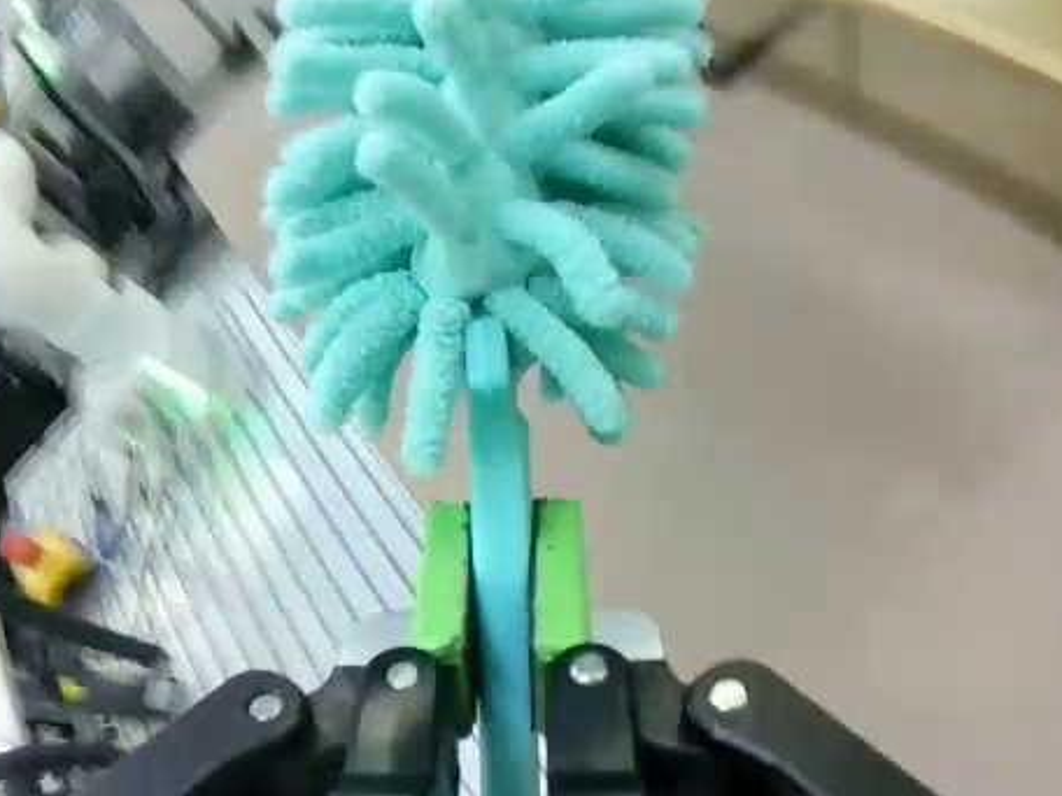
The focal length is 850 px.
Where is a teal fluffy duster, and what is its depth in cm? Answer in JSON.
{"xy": [494, 12], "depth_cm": 11.5}
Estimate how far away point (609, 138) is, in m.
0.13
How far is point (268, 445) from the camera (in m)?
0.90
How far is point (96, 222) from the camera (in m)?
2.37
